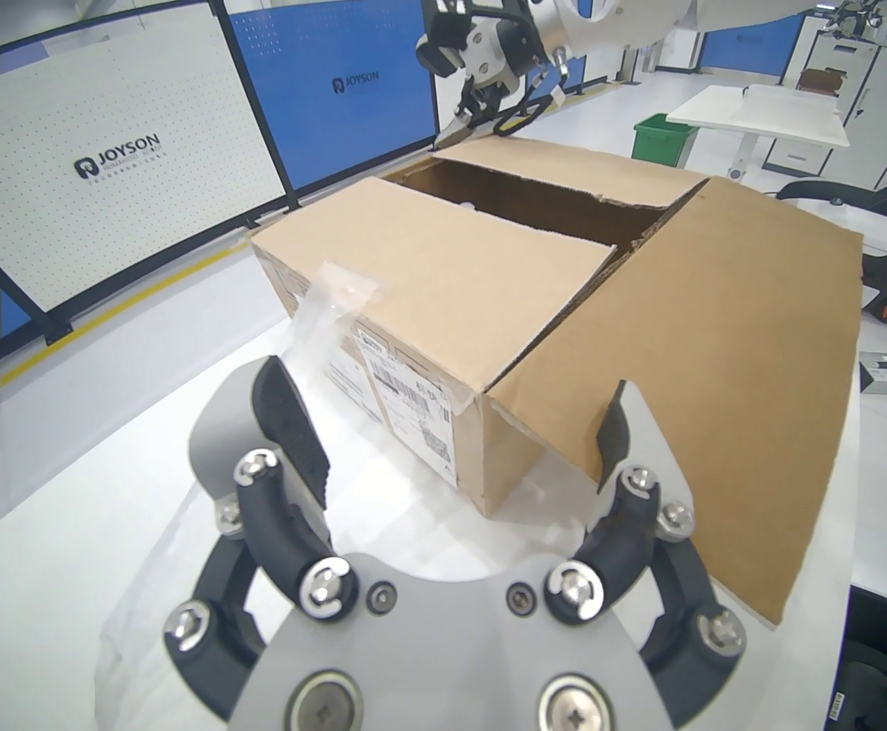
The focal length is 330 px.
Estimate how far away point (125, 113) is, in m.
1.437
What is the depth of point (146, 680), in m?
0.199
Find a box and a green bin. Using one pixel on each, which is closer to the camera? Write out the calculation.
Box: at (590, 270), depth ≈ 16.1 cm
Green bin: at (660, 140), depth ≈ 149.1 cm
Compare the depths: 16.1 < 149.1
Closer to the camera: box
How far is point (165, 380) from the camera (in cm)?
128.6
